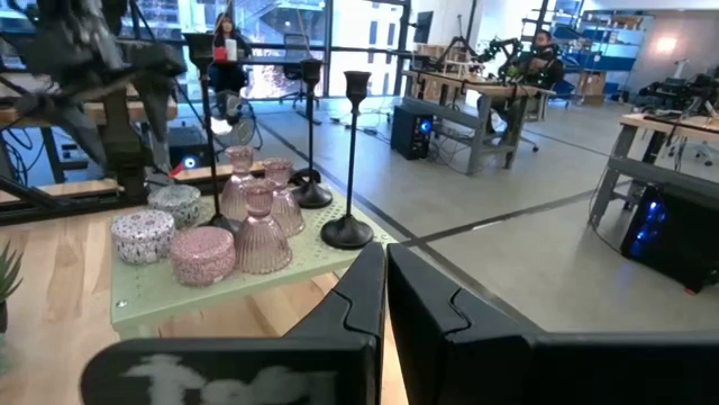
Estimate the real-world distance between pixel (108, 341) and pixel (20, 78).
5.7 ft

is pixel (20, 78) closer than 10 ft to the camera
yes

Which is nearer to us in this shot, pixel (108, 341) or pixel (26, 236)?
pixel (108, 341)

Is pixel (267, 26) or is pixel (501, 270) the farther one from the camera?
pixel (267, 26)

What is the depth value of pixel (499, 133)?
11.8 ft

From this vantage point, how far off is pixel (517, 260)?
7.3 ft

